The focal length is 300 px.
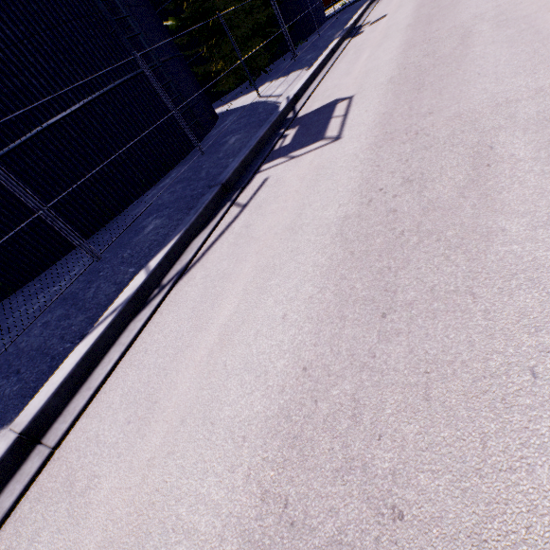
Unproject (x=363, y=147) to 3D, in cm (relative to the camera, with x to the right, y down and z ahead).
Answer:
(142, -202, 482)

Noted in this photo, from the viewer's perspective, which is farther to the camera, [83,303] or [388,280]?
[83,303]

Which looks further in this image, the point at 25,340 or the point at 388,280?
the point at 25,340

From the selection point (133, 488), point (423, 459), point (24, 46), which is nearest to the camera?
point (423, 459)

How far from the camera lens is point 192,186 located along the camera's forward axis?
869 centimetres

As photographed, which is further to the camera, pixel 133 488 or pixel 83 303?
pixel 83 303

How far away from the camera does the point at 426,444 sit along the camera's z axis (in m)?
1.62

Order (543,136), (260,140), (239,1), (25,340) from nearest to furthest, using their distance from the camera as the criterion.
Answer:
(543,136) < (25,340) < (260,140) < (239,1)

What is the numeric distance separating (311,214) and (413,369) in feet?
8.67

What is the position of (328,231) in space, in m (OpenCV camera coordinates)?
(0.64, -0.52, 3.63)

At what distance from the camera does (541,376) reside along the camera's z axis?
1.57 m

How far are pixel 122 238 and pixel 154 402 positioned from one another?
6.08 metres

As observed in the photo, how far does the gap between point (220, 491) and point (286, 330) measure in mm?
1318

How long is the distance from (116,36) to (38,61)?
9.58 feet

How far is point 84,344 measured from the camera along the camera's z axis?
410 centimetres

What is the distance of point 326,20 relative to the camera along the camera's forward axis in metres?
26.7

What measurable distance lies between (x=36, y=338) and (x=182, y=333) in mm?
4141

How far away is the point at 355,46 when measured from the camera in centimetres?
1159

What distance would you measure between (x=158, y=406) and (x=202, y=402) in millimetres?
561

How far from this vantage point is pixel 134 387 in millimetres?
3358

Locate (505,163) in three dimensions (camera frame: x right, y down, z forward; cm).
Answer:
(225, -109, 292)

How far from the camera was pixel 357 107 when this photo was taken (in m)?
6.39

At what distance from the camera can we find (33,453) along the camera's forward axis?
3.31 metres
